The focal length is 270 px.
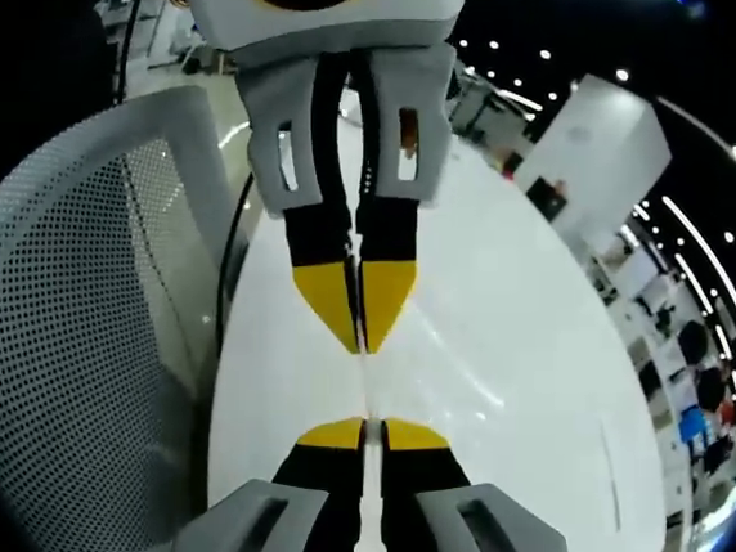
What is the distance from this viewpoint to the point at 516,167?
7.524 ft

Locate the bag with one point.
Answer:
(364, 395)

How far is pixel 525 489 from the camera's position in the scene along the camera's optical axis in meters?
0.184

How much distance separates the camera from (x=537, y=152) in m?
2.078

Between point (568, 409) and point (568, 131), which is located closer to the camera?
point (568, 409)

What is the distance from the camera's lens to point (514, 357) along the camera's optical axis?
1.041 feet

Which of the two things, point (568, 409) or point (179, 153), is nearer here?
point (179, 153)

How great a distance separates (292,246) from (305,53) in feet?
0.259

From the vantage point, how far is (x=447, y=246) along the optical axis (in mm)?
428

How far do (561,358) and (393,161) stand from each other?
0.470m

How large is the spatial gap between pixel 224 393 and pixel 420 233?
0.348 metres

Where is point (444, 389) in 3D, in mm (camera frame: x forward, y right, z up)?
(239, 73, -108)

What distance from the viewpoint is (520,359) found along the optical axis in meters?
0.319

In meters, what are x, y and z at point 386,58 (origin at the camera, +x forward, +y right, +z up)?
(0.074, 0.006, 0.078)

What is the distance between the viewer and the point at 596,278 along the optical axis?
181.1cm

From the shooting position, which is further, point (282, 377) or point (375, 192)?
point (282, 377)

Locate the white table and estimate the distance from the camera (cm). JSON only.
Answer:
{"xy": [511, 344], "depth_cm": 33.3}

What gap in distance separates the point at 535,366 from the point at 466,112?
489.3 cm

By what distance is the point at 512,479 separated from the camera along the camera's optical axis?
0.190m
